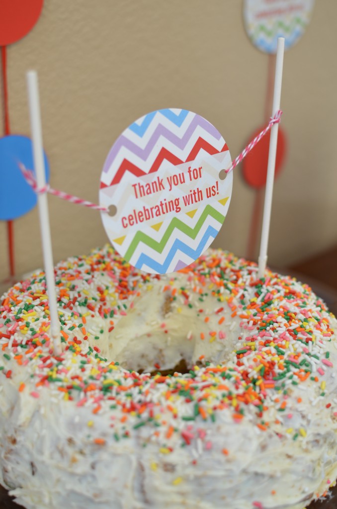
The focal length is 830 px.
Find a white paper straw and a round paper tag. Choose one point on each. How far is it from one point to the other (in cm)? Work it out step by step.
White paper straw: pixel (43, 205), depth ≈ 36.0 cm
Round paper tag: pixel (165, 190), depth ≈ 39.9 cm
Offset in the image plane ≈ 5.3 cm
Depth offset = 39.9 - 36.0 = 3.9 cm
Straight-line distance = sqrt(offset in the image plane^2 + depth offset^2) = sqrt(5.3^2 + 3.9^2) = 6.6 cm
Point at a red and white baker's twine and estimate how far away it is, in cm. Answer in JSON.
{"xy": [104, 209], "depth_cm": 38.1}
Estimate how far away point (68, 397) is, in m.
0.371
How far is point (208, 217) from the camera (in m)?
0.417
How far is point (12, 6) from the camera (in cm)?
47.5
